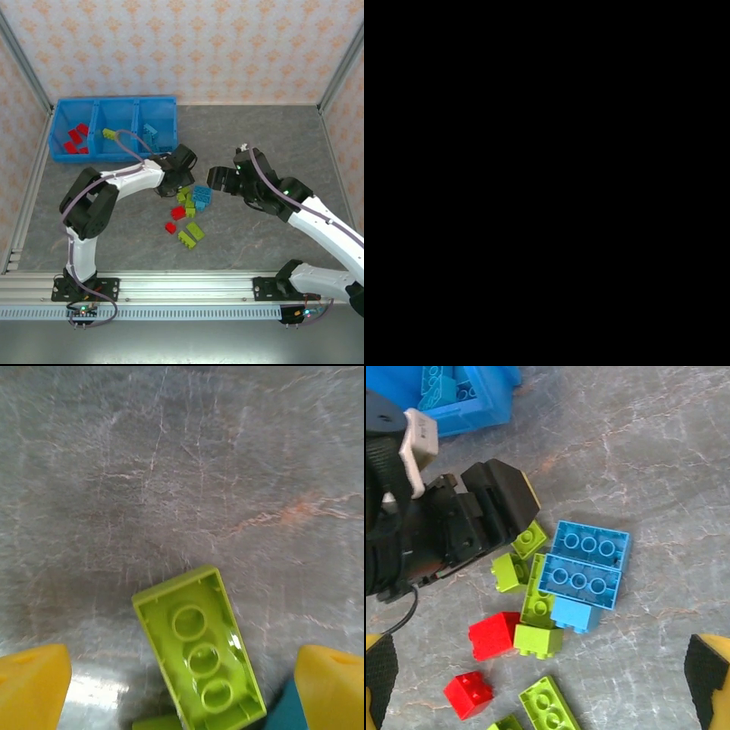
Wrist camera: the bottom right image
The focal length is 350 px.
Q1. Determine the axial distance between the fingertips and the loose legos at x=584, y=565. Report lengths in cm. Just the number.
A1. 18

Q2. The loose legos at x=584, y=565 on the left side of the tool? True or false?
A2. False.

